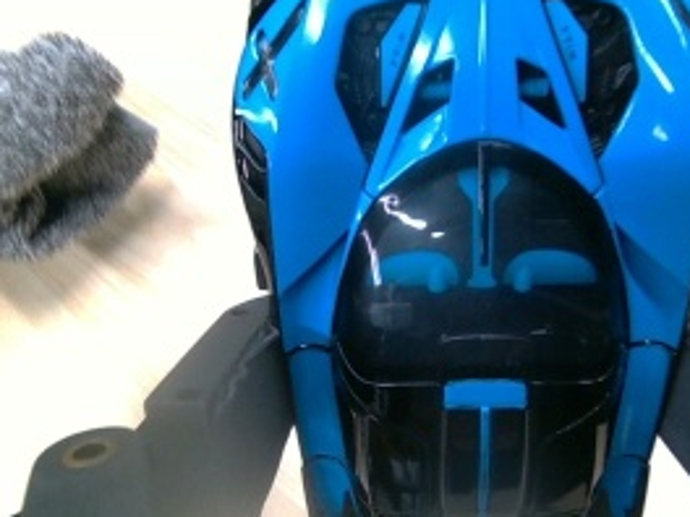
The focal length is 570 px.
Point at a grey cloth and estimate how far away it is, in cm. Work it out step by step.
Position in the image: (45, 150)
Edges: (11, 53), (11, 257)
Size in pixels = 257 - 53 = 204 px
Actual size ≈ 7.3 cm
Depth = focal length · actual size / size in pixels = 570 · 7.3 / 204 = 20.4 cm
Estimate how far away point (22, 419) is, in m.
0.227
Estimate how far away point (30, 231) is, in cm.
21.3
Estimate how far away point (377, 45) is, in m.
0.064
